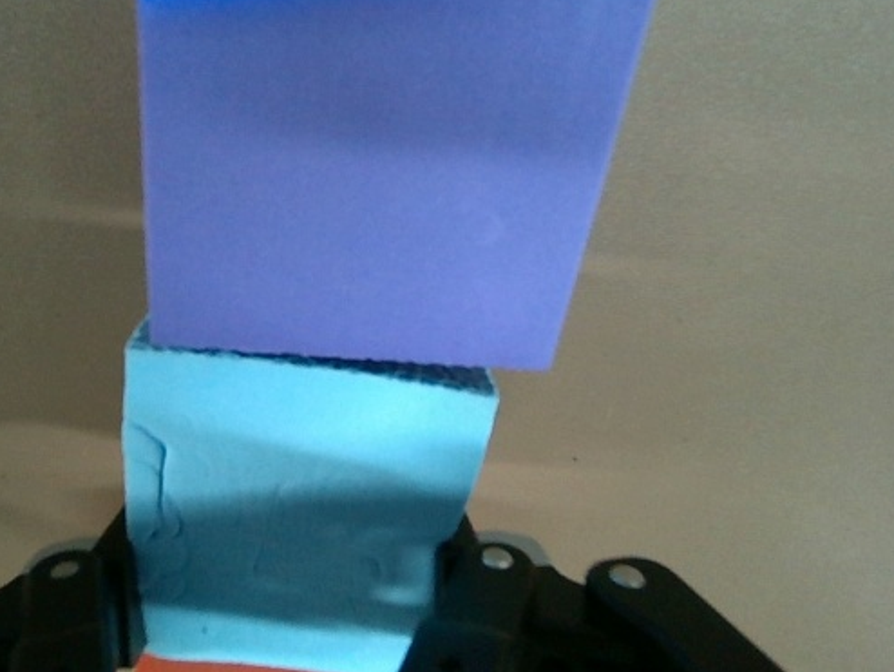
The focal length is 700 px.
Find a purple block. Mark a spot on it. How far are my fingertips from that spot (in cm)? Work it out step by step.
Where the fingertips would meet: at (298, 498), depth ≈ 16.4 cm
Purple block: at (386, 86), depth ≈ 8.4 cm
Forward = object depth - fingertip depth = 8.4 - 16.4 = -8.0 cm
Right of the fingertips ≈ 1.6 cm
Down from the fingertips ≈ -7.9 cm
Total distance = √(forward² + right² + down²) = √((-8.0)² + 1.6² + (-7.9)²) = 11.4 cm
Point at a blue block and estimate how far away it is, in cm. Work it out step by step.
Position in the image: (297, 486)
Edge pixels: (126, 487), (453, 531)
Size in the image = √((453 - 126)² + (531 - 487)²) = 330 px
Real size ≈ 5.4 cm
Distance from the camera = focal length × real size / size in the image = 700 × 5.4 / 330 = 11.5 cm
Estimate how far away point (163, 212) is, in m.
0.09
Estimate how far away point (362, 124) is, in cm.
8.6
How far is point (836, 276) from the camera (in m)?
0.17
